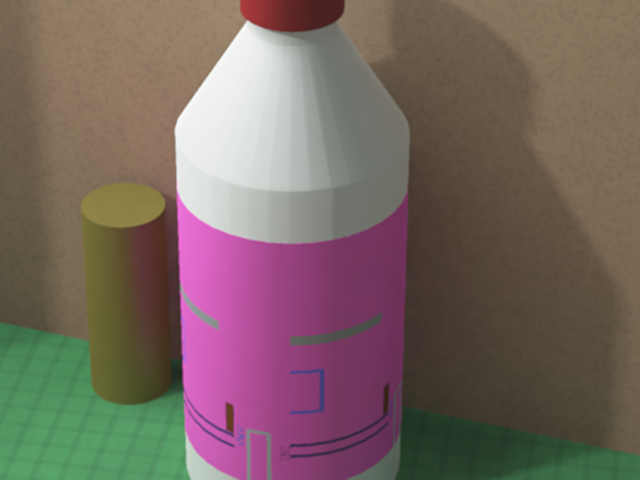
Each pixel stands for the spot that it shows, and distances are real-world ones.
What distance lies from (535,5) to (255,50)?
0.086 meters

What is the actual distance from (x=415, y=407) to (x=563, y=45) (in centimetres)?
15.0

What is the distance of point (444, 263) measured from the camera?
0.734 m

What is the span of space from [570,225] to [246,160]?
0.379 ft

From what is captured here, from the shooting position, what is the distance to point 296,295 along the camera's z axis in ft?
2.198

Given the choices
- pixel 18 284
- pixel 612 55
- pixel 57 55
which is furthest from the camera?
pixel 18 284

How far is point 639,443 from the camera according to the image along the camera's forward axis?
2.445ft

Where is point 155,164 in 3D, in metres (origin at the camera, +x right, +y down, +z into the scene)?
(-0.054, -0.025, 0.751)

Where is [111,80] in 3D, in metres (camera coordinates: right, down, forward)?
(-0.067, -0.051, 0.739)

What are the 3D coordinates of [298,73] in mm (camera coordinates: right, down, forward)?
(-6, -47, 650)

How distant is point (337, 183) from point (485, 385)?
0.129 meters

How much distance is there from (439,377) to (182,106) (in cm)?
12.3

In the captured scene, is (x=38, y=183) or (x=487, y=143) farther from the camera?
(x=38, y=183)

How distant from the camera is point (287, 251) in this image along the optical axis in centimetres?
66.2

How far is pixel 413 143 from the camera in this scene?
0.714m

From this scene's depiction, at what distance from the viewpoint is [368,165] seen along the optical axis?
0.658 m

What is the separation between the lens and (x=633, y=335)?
2.376ft

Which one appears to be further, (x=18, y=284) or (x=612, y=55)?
(x=18, y=284)

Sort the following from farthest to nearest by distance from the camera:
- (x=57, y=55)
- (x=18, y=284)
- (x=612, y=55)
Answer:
(x=18, y=284)
(x=57, y=55)
(x=612, y=55)

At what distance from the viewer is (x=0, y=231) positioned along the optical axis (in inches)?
31.01

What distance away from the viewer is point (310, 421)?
695 millimetres

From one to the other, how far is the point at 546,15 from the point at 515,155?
5.0 centimetres

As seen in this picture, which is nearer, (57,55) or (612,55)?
(612,55)
